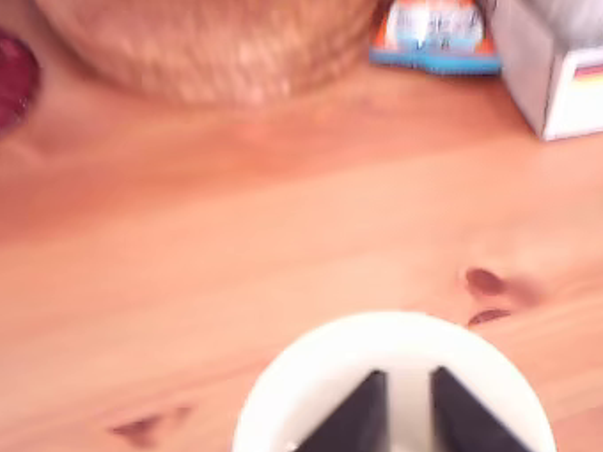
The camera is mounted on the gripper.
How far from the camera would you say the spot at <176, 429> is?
0.30 metres
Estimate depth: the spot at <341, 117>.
0.40 metres
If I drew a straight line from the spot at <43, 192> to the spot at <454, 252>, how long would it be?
0.18 metres
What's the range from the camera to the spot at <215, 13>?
0.40 metres
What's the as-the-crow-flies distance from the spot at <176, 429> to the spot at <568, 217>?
0.19 metres
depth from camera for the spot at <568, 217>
0.35 metres
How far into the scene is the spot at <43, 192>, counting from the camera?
0.37 metres
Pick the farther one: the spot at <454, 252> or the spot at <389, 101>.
the spot at <389, 101>
